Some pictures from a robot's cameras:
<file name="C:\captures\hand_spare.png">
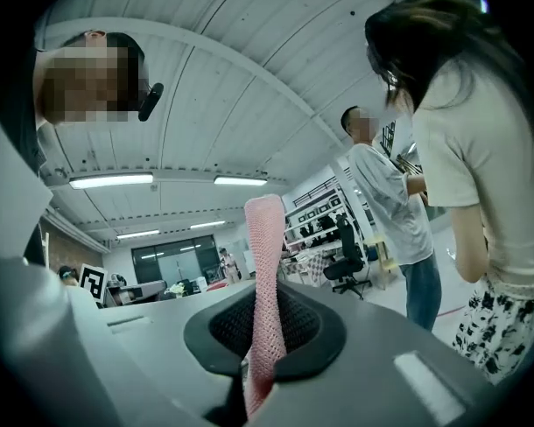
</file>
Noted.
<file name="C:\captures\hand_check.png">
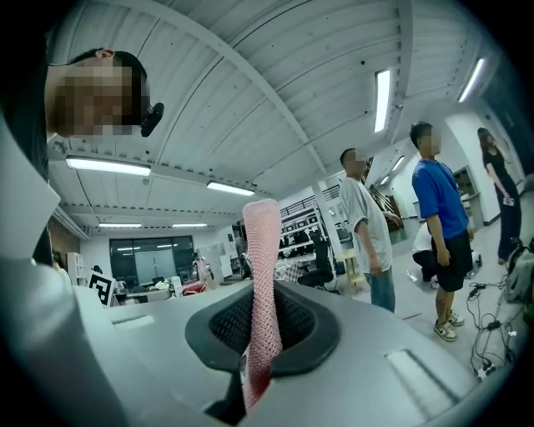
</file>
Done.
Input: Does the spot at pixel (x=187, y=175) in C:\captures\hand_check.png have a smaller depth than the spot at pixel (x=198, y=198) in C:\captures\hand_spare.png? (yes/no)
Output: yes
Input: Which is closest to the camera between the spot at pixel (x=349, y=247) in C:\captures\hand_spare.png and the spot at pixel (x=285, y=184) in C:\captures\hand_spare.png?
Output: the spot at pixel (x=349, y=247) in C:\captures\hand_spare.png
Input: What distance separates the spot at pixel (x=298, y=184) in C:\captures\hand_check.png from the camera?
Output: 376cm
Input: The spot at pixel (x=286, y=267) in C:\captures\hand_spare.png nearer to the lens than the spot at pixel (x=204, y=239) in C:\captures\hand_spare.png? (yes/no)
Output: yes
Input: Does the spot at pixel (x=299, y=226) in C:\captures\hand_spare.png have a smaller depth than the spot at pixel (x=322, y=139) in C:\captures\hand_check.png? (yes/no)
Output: no
